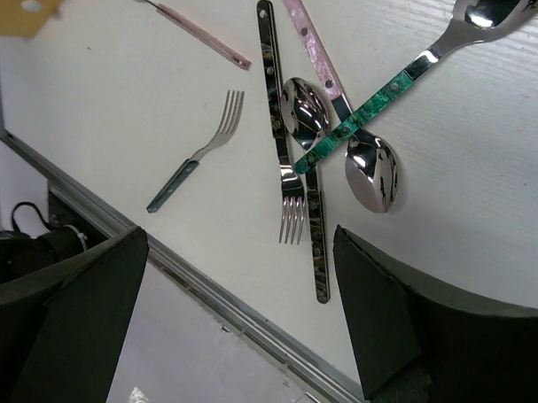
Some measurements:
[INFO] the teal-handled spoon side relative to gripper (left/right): right
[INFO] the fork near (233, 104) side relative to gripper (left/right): left
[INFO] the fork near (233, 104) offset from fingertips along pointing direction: 202 mm
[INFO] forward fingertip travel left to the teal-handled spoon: 129 mm
